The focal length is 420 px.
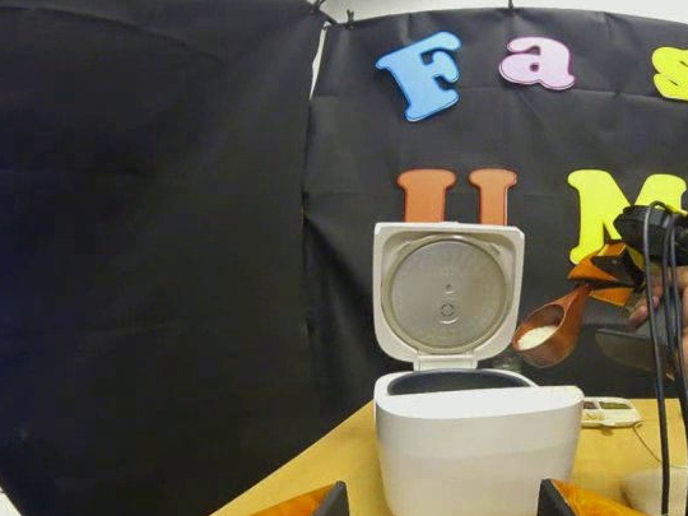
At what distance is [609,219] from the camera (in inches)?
34.75

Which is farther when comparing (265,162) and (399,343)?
(265,162)

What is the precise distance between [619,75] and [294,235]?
1106 mm

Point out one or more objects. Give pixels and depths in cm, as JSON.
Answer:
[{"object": "cooker", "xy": [475, 445], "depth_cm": 32.7}]

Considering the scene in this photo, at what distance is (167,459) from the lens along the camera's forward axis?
0.770 meters

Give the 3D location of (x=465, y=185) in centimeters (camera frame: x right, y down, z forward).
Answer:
(31.7, -22.9, 105.2)

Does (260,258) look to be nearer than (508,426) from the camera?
No

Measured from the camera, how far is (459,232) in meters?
0.546

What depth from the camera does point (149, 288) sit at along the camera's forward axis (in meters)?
0.832

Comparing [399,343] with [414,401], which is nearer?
[414,401]

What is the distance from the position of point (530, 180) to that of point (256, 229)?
73.6 centimetres

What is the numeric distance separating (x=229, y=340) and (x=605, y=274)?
33.36 inches

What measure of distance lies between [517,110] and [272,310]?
924mm

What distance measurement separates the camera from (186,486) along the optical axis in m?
0.781

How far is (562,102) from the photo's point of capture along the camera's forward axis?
972 millimetres

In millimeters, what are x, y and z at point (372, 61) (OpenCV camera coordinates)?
(44, -748, 1227)

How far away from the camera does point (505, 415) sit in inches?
12.85

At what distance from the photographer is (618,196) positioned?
0.883 meters
